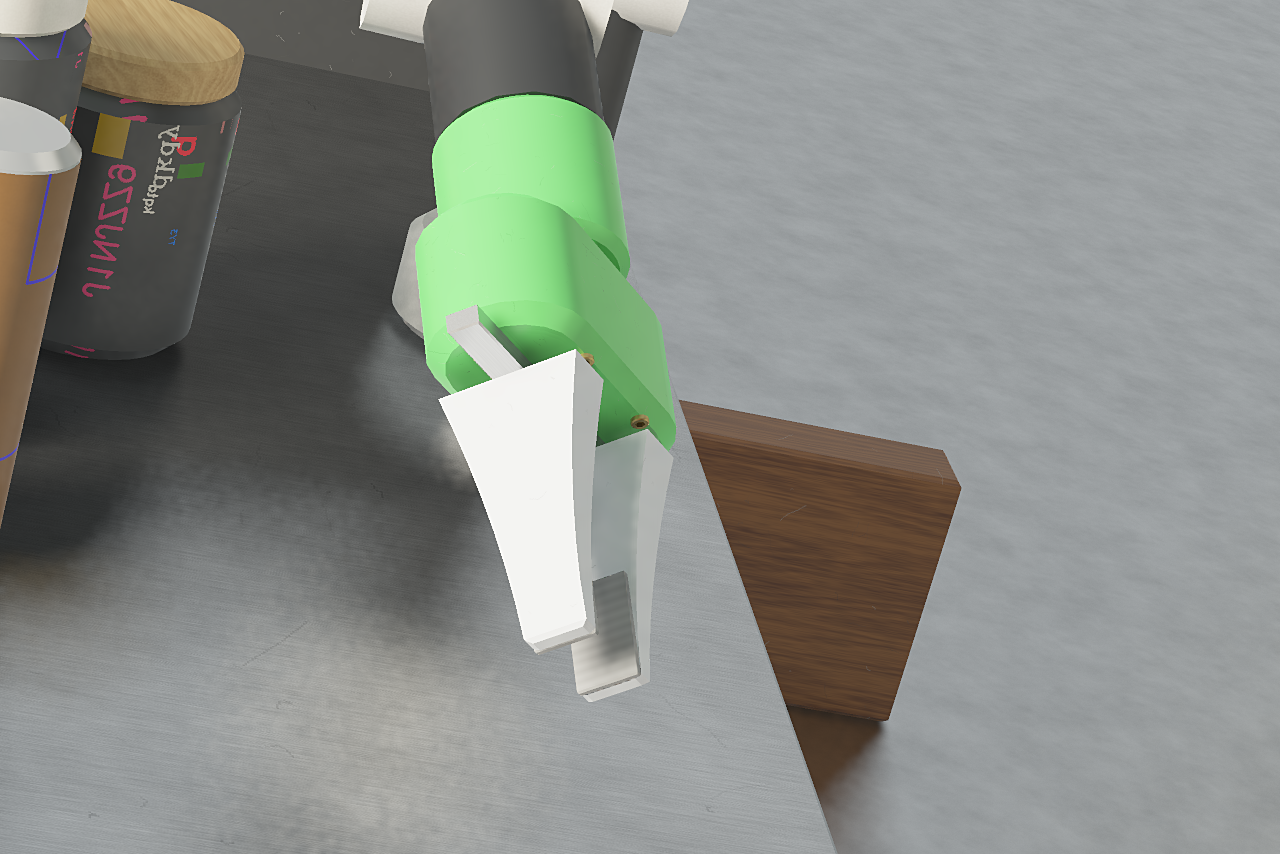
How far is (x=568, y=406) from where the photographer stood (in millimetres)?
1023

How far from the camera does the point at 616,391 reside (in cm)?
105.7

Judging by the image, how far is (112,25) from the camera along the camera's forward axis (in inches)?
52.62

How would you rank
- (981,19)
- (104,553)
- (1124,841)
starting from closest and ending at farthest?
1. (104,553)
2. (1124,841)
3. (981,19)

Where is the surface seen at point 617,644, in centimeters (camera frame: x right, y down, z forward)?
(-0.6, 5.5, 103.1)

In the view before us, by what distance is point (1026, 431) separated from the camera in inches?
158.66

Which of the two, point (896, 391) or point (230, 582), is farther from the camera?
point (896, 391)

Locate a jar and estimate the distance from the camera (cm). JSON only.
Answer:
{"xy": [144, 178], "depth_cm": 132.7}

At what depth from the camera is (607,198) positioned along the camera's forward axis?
3.546 ft

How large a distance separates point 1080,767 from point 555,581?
236.7cm

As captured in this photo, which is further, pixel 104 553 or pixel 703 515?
pixel 703 515

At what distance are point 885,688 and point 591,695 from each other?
2280mm

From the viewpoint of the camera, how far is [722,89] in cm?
484.1

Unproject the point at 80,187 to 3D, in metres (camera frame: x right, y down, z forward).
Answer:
(-0.183, -0.078, 1.325)

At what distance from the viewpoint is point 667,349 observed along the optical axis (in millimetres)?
3980

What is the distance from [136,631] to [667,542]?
0.225 metres

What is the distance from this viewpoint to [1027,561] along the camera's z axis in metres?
3.715

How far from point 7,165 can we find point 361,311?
34.7cm
